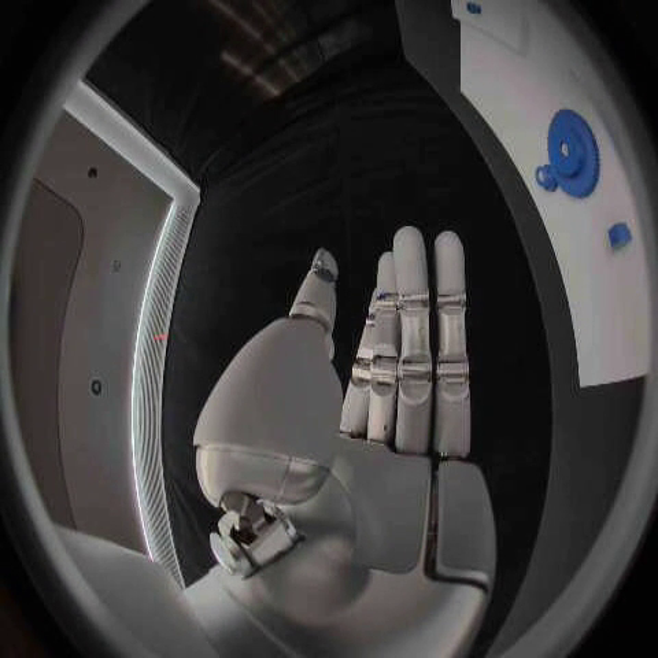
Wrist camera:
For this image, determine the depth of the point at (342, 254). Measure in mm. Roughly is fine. 639 mm
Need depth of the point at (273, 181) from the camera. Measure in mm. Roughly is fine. 890 mm
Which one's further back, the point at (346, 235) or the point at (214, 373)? the point at (214, 373)
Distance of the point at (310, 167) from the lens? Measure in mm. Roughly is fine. 791 mm
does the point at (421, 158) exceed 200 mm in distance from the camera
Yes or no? yes
